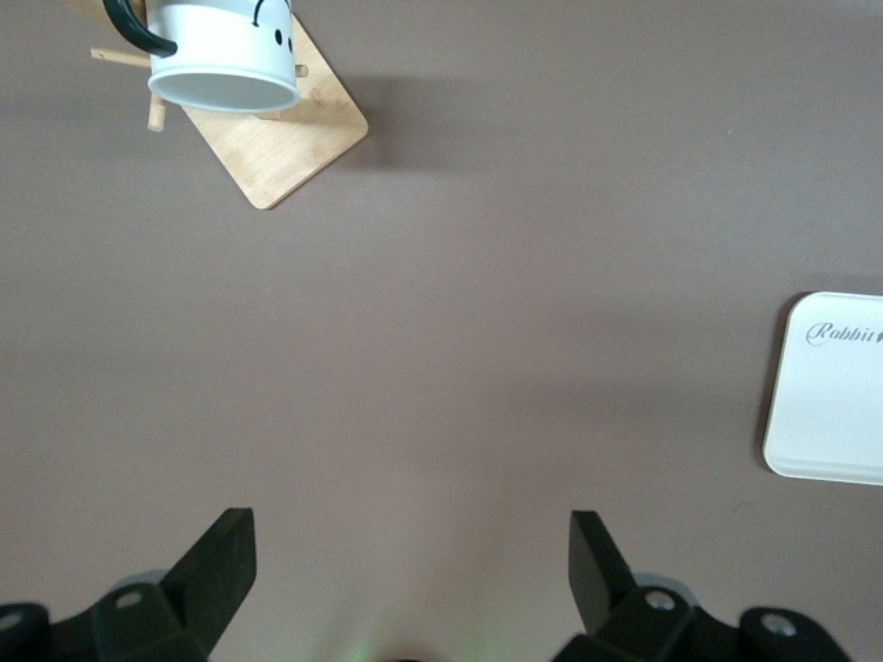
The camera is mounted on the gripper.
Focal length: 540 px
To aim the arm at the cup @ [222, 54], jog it 4.8 in left and 8.5 in up.
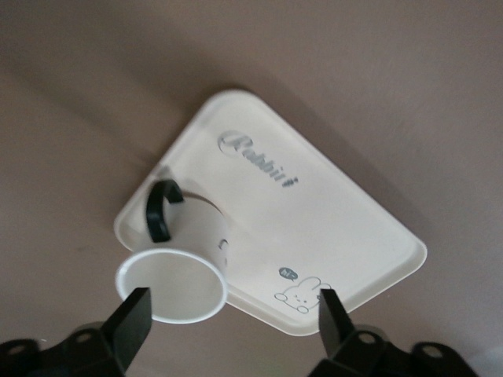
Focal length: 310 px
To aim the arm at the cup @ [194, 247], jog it 1.5 in left and 0.4 in up.
